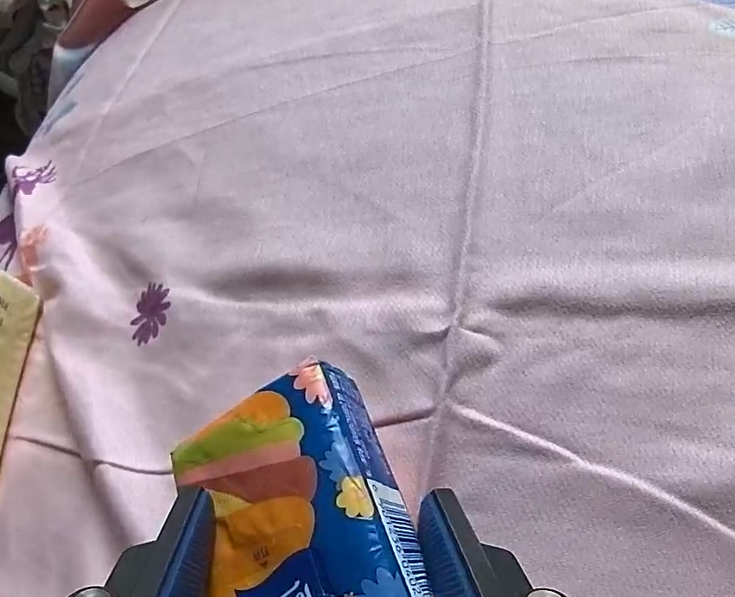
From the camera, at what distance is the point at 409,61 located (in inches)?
8.11

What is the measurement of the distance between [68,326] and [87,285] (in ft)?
0.071

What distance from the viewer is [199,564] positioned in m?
0.093

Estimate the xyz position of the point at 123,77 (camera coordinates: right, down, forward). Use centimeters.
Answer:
(-16.9, -16.5, 33.2)

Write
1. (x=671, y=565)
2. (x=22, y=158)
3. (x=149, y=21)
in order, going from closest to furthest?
(x=671, y=565), (x=22, y=158), (x=149, y=21)

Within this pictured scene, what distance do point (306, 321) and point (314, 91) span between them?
0.380ft

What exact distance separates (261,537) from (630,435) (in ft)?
0.282

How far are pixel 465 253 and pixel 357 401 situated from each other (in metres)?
0.055

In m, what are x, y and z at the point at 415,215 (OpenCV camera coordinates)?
(0.015, -0.026, 0.165)

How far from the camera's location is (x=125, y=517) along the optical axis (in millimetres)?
145

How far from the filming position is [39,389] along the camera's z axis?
0.209m

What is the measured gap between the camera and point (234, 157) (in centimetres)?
22.3

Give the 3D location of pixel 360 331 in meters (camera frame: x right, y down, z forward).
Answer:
(-0.002, 0.009, 0.152)

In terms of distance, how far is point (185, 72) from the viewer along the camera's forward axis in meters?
0.288

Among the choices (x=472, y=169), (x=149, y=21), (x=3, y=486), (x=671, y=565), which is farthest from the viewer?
(x=149, y=21)

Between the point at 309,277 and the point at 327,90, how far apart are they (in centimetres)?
9.7

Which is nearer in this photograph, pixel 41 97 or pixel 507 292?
pixel 507 292

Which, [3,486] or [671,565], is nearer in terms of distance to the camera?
[671,565]

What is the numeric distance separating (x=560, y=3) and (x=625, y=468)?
0.183 meters

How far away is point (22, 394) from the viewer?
0.214 m

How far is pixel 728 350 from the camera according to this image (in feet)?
0.348

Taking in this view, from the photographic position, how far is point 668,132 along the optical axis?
141 mm

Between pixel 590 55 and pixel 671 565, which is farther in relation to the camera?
pixel 590 55
